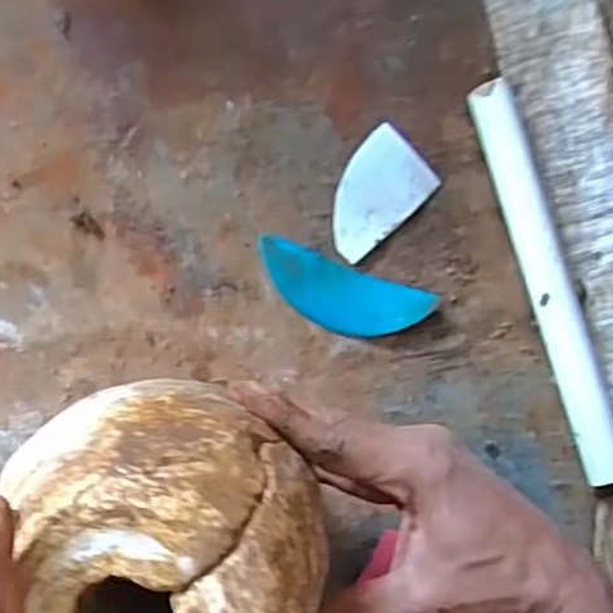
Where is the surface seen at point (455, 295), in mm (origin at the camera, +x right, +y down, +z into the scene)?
(96, -3, 530)

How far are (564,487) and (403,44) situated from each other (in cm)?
31.3

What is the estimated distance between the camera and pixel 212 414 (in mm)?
315

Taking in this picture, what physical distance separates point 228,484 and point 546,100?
391 millimetres

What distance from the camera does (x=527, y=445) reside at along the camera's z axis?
0.517 metres

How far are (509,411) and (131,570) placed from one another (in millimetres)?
340

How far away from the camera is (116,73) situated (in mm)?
519

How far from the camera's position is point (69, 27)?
51.7 cm

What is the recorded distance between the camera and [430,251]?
0.535 metres

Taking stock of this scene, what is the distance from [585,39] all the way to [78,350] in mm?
392

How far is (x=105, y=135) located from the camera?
0.510 m

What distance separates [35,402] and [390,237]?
0.255m

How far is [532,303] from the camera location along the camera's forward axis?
528 mm

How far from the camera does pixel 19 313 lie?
0.478 m

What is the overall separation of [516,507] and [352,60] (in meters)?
0.331

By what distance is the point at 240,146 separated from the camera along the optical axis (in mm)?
525

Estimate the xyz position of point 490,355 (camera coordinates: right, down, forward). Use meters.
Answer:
(0.120, 0.037, 0.529)

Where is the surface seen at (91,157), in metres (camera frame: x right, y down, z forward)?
(-0.139, -0.092, 0.504)
